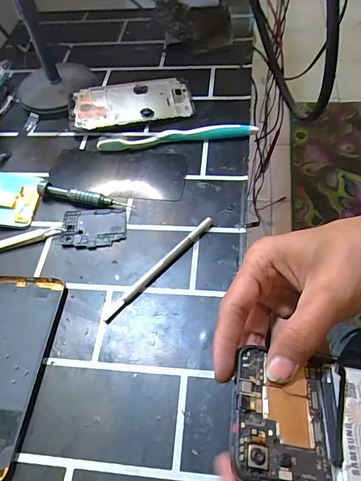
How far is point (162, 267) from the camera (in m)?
0.35
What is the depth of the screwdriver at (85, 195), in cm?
40.8
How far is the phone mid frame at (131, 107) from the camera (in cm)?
48.7
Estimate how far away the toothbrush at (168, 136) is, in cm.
44.9
